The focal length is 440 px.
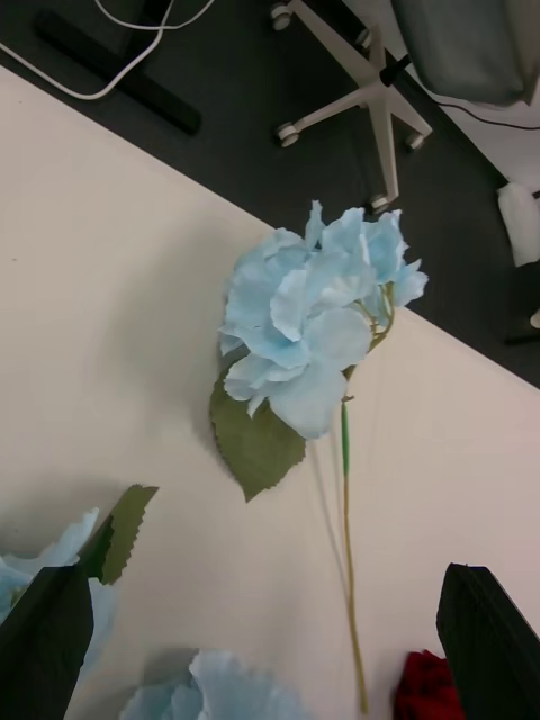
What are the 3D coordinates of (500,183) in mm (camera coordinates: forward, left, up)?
(2045, -1087, 827)

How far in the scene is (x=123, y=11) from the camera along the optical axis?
3.471 feet

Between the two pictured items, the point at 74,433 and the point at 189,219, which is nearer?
the point at 74,433

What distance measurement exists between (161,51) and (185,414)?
1211mm

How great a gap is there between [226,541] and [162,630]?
5.2 cm

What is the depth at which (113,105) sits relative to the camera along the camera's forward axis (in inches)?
39.98

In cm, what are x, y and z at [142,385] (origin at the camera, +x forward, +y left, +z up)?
(23.0, 6.5, -1.3)

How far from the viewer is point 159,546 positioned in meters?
0.22

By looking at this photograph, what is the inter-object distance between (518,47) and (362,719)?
5.088 feet

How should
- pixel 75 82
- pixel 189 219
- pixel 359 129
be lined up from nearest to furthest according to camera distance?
pixel 189 219
pixel 75 82
pixel 359 129

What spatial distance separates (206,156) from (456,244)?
1.10 m

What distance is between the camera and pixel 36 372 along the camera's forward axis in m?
0.20

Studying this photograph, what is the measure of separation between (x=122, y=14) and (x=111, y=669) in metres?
1.33

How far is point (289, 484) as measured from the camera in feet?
0.90

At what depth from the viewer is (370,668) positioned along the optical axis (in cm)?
28.8

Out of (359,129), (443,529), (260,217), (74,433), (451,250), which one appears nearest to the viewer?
(74,433)

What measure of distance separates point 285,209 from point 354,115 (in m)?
0.53

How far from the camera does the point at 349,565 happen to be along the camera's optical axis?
0.29 meters

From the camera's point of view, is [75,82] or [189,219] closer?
[189,219]

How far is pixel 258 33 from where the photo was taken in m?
1.30

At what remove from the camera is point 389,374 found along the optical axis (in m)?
0.34

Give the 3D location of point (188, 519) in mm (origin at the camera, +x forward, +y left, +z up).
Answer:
(234, 42, -85)

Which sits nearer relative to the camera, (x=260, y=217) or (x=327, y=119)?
(x=260, y=217)
